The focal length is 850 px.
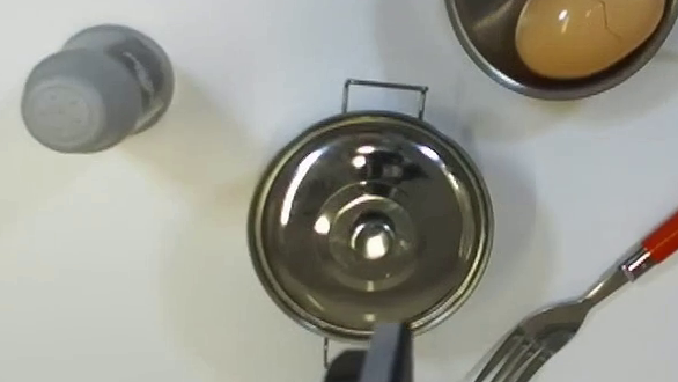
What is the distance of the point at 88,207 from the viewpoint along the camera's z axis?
390 mm

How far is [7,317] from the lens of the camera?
1.327 feet

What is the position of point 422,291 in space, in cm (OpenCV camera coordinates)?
(3.5, 4.2, 35.4)

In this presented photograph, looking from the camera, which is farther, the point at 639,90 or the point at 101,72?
the point at 639,90

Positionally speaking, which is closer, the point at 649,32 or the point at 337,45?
the point at 649,32

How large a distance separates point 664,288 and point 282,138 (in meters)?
0.191

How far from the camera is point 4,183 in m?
0.390

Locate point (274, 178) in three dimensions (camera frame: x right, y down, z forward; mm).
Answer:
(-24, -4, 349)

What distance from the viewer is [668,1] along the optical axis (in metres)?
0.325

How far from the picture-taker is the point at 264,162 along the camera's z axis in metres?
0.381

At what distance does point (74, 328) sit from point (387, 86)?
0.585ft

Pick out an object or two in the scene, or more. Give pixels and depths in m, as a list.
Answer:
- cover [370,223]: 0.349 m
- fork [634,263]: 0.376 m

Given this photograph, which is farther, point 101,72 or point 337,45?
point 337,45

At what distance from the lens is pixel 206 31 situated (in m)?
0.369

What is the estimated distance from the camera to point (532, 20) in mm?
327

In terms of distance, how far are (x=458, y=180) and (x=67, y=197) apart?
0.170 metres

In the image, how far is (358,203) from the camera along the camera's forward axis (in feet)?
1.141

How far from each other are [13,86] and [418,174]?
0.171m
